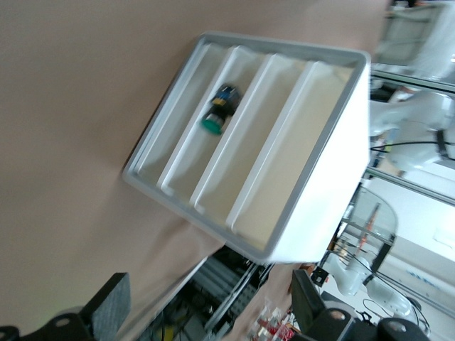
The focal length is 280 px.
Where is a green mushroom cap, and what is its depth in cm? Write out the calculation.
Position in the image: (218, 112)
Edge pixels: (207, 130), (235, 87)
Apparent span = √((235 − 207)² + (130 − 87)²) = 51 px
Real span ≈ 8.1 cm
Distance from the camera = focal length × real span / apparent span = 280 × 8.1 / 51 = 44.5 cm
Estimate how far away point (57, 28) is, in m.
0.317
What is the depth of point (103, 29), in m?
0.355
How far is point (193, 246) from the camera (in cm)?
73.2
